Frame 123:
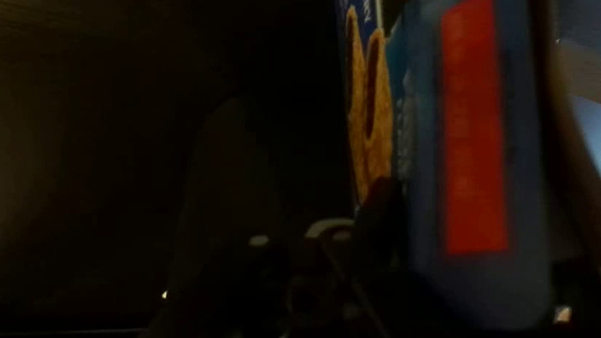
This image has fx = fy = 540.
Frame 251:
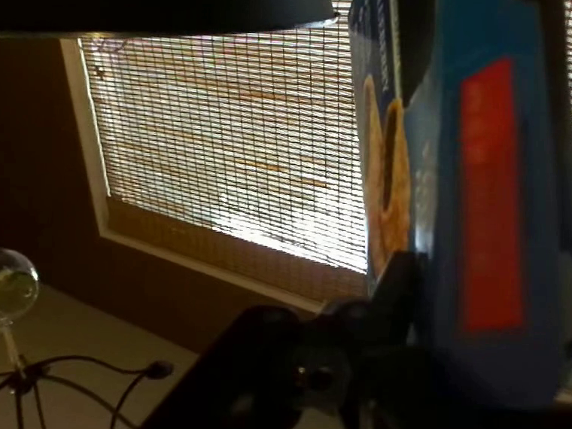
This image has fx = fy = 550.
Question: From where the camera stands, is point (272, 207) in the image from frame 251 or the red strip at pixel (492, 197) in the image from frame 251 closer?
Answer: the red strip at pixel (492, 197) in the image from frame 251

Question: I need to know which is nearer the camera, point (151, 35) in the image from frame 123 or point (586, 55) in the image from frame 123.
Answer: point (151, 35) in the image from frame 123

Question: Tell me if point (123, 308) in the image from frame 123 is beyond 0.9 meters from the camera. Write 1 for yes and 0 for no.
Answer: 0

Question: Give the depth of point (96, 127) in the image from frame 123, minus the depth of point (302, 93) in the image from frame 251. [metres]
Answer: -1.085 meters

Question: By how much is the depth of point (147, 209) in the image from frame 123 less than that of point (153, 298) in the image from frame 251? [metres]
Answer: 1.723 meters

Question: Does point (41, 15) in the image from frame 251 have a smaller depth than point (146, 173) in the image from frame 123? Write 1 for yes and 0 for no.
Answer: 1

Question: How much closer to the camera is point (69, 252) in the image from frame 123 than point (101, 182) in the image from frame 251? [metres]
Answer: 1.658 meters

